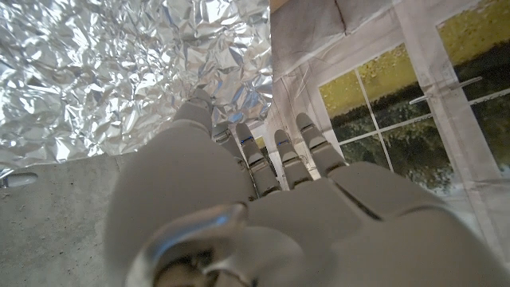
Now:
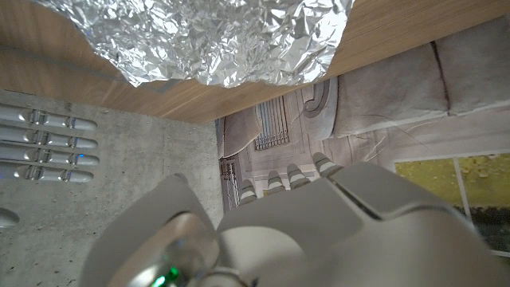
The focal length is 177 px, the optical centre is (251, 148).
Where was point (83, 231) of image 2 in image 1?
[45, 256]
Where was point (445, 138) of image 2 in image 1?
[346, 54]
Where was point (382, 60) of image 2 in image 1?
[292, 0]
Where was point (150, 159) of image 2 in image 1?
[99, 163]
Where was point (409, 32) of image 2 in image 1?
out of view
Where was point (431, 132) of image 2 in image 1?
[337, 53]
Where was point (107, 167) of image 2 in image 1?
[49, 184]
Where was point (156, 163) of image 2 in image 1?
[108, 165]
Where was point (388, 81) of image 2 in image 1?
[300, 18]
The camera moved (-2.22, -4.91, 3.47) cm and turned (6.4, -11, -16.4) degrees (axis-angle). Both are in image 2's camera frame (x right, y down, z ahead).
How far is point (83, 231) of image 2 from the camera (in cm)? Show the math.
Same point in image 1: (45, 256)
Lens distortion: small, but non-square pixels can throw off triangulation
Depth ≈ 48.2 cm
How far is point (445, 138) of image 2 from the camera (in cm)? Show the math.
Same point in image 1: (346, 54)
Lens distortion: small, but non-square pixels can throw off triangulation
Depth ≈ 28.8 cm
